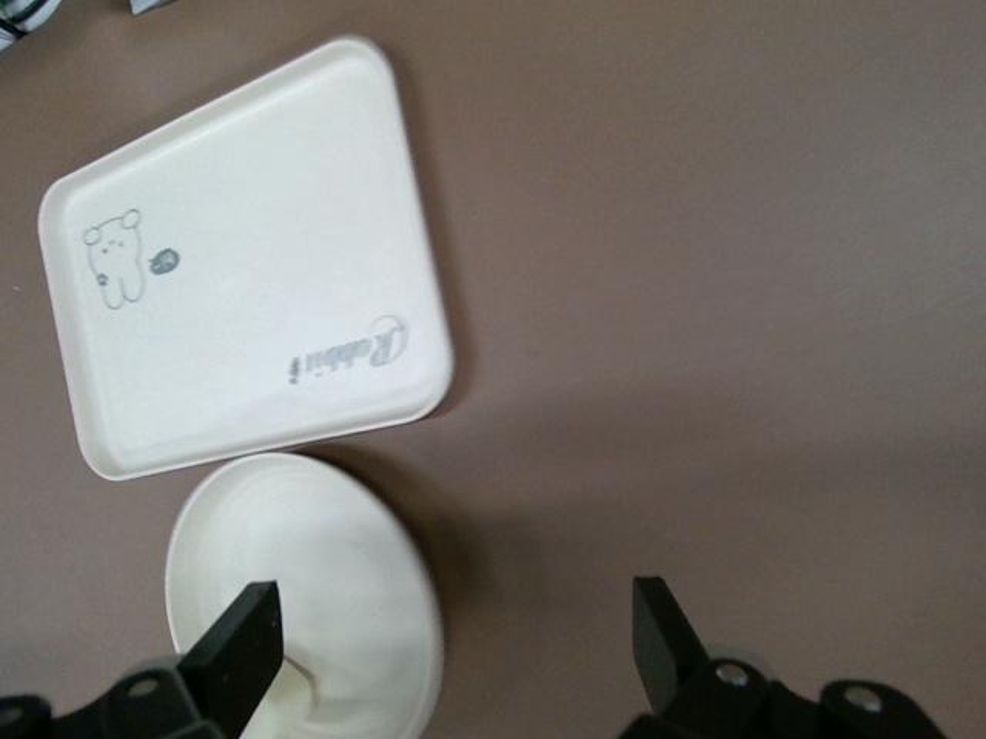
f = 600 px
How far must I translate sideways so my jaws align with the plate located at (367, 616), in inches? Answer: 2.4 to the left
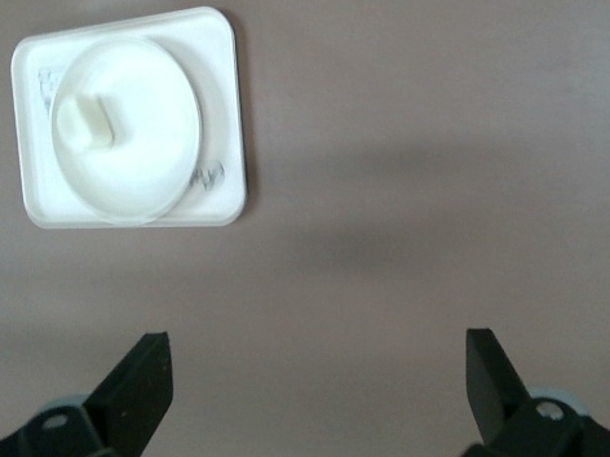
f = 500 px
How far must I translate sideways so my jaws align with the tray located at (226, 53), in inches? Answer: 4.3 to the left
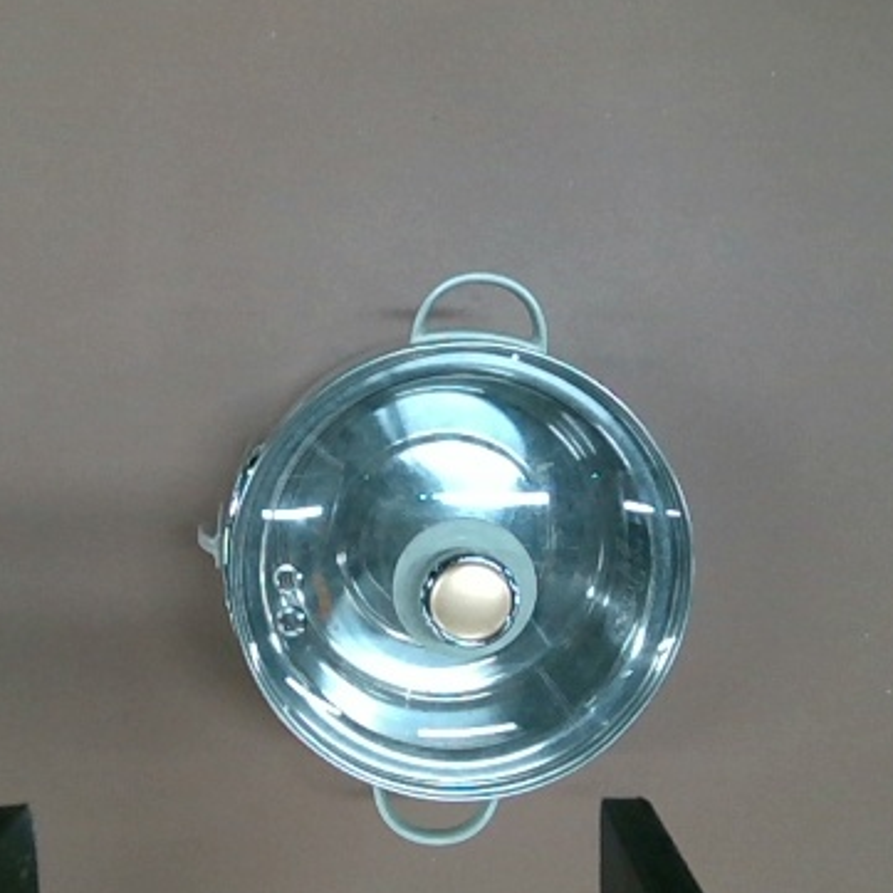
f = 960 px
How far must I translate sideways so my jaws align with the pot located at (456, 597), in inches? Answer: 1.9 to the right
